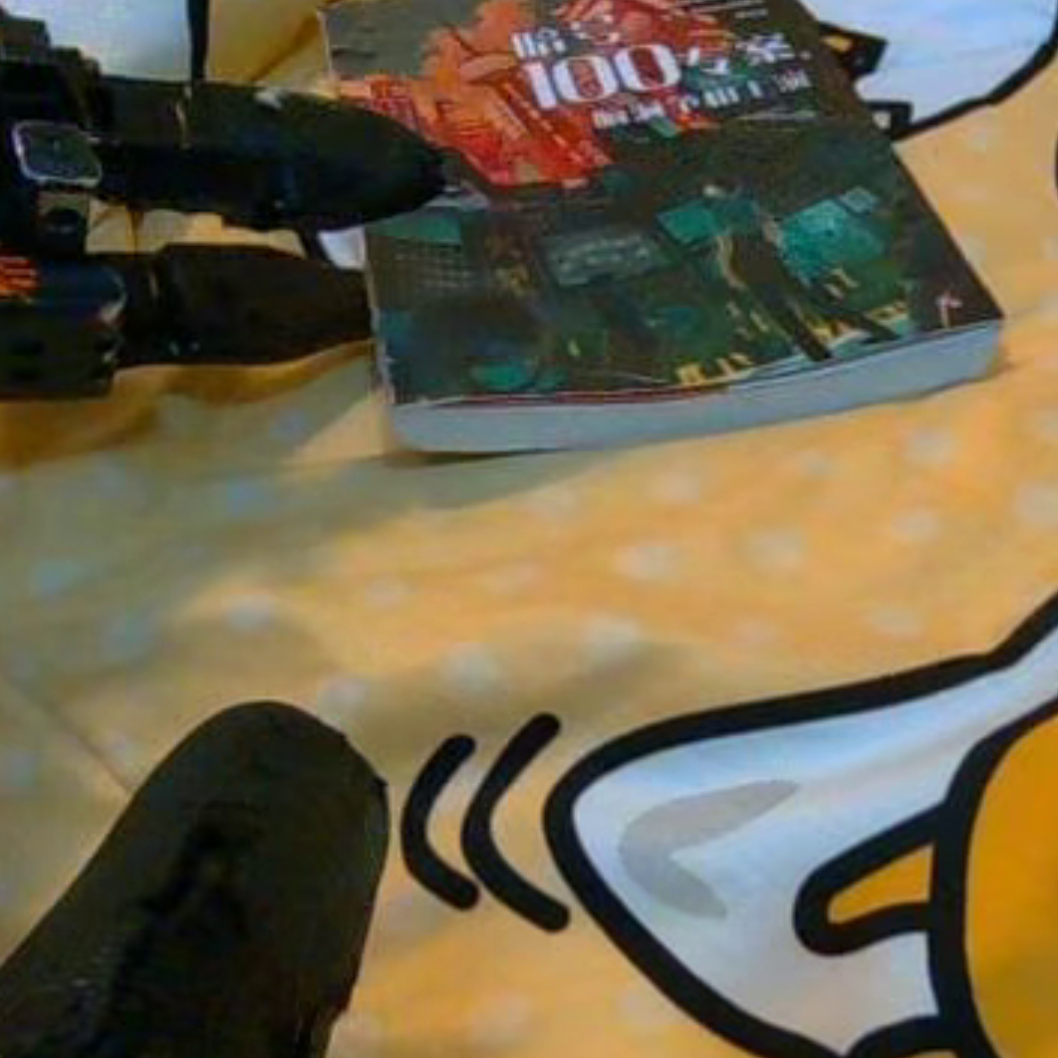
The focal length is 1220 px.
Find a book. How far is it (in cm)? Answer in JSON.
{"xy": [638, 213], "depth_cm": 31.4}
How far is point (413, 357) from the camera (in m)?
0.28
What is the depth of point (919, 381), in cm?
28.2
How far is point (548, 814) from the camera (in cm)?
23.1
